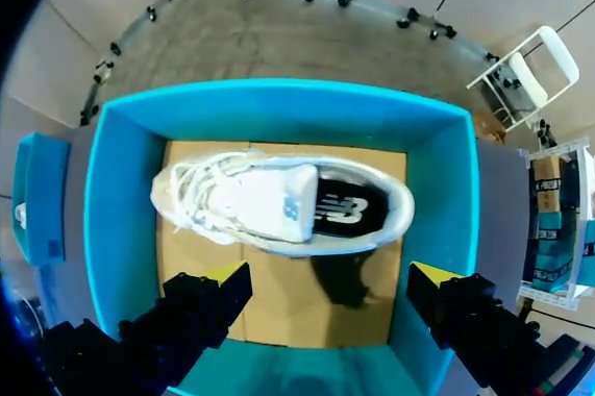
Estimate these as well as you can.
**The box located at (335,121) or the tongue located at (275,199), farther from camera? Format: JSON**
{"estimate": "box"}

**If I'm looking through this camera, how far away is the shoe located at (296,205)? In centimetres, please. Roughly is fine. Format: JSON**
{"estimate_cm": 17}

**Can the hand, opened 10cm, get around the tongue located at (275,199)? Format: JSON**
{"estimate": true}

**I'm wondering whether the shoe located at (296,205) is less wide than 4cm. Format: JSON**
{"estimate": false}

